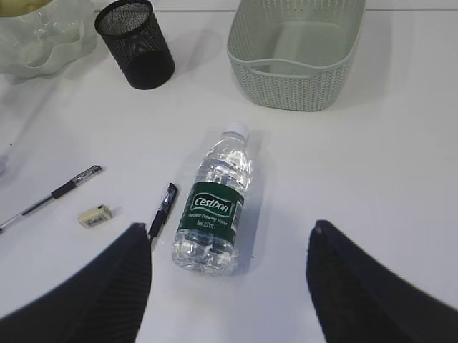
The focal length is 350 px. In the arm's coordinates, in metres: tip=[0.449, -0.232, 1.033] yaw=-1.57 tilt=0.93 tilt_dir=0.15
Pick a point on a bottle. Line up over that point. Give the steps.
Bottle: at (202, 248)
Where the gripper would land: (273, 305)
Gap right in the picture ≈ -0.061 m
Gap up in the picture ≈ 0.048 m
Picture right, in the arm's axes = (cos(yaw), sin(yaw)) = (cos(-1.57), sin(-1.57)) = (0.001, -1.000)
Picture up, in the arm's axes = (-sin(yaw), cos(yaw)) = (1.000, 0.001)
Move = gap right × picture right + gap up × picture up = -0.061 × (0.001, -1.000) + 0.048 × (1.000, 0.001) = (0.048, 0.061) m
Target = tip + move = (0.449, -0.232) + (0.048, 0.061) = (0.497, -0.171) m
Length of the move = √(0.048² + 0.061²) = 0.078 m
Lined up before moving (within 0.02 m)? 0.078 ≥ 0.02, so no
